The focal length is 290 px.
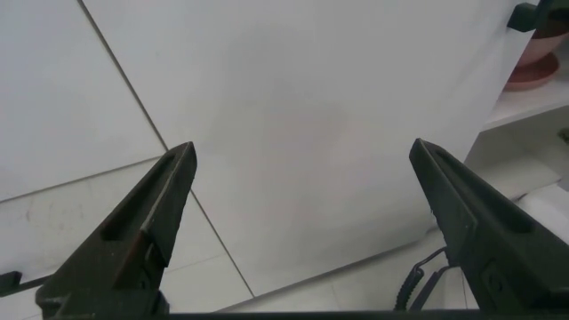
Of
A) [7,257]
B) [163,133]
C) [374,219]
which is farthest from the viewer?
[374,219]

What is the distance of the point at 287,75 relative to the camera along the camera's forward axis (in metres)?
0.237

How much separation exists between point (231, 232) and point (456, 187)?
12.83 inches

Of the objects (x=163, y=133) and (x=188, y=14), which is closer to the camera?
(x=188, y=14)

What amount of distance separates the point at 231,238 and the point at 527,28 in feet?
1.295

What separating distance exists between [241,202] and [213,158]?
8.2 centimetres

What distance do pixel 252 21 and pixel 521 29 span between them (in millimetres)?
254

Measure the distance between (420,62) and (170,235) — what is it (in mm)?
269

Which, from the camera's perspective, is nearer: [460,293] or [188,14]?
[188,14]

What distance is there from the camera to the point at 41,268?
322mm

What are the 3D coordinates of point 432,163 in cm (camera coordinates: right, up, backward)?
(5.5, 0.0, -10.8)

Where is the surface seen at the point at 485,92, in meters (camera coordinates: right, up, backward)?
(0.239, 0.083, -0.339)

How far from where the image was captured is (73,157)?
232 mm

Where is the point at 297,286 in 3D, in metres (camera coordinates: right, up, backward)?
(0.031, -0.303, -0.701)

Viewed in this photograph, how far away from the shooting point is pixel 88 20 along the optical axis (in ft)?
0.555

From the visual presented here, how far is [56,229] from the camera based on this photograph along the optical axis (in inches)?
11.21

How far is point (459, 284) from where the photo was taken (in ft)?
2.188

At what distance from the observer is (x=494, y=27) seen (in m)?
0.270

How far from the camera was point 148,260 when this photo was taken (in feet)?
0.262

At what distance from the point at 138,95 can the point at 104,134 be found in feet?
0.152

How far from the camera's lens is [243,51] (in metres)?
0.211

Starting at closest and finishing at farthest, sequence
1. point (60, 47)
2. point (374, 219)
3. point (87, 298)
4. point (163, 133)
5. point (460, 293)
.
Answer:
point (87, 298)
point (60, 47)
point (163, 133)
point (374, 219)
point (460, 293)

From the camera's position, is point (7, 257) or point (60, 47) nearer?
point (60, 47)
